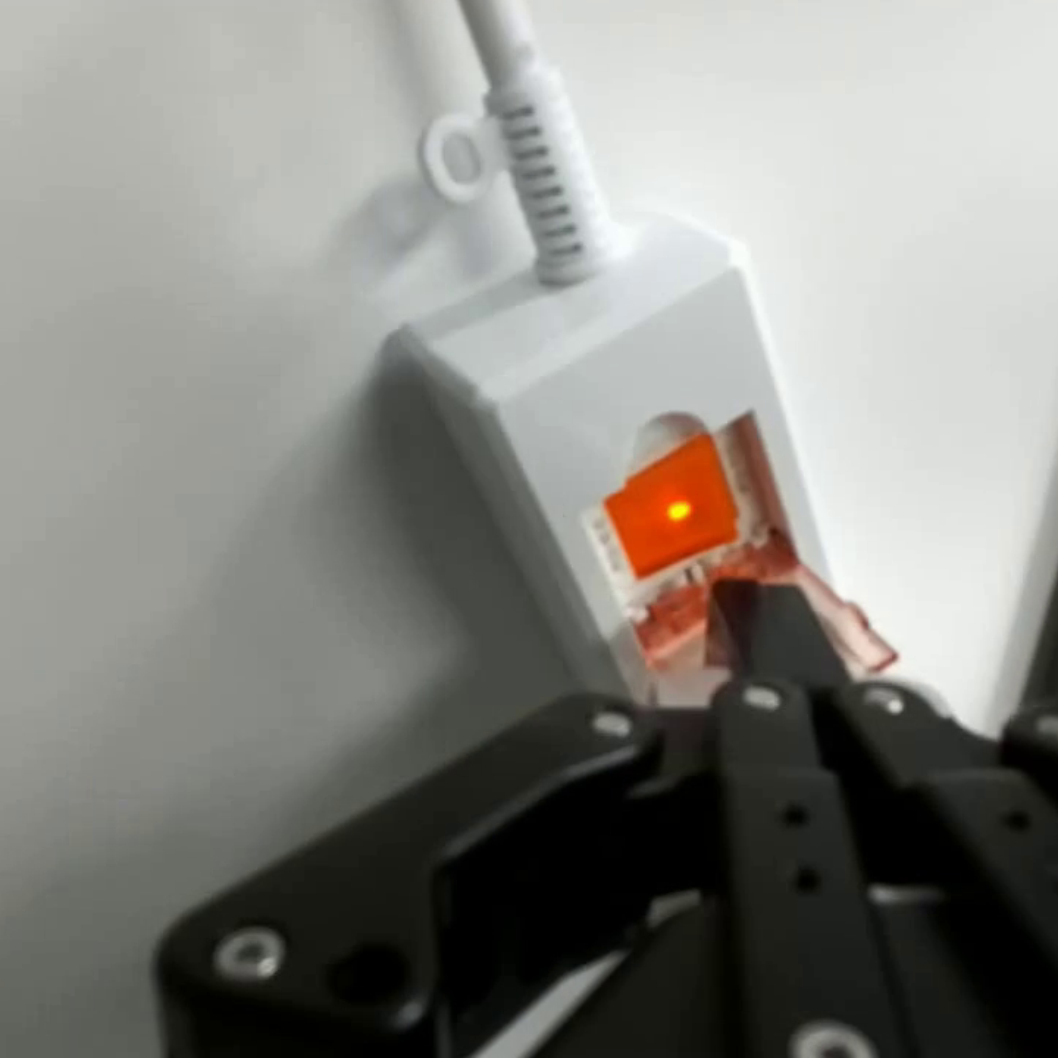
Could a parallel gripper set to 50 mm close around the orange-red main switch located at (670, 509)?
yes
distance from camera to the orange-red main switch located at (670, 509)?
approx. 7.3 in
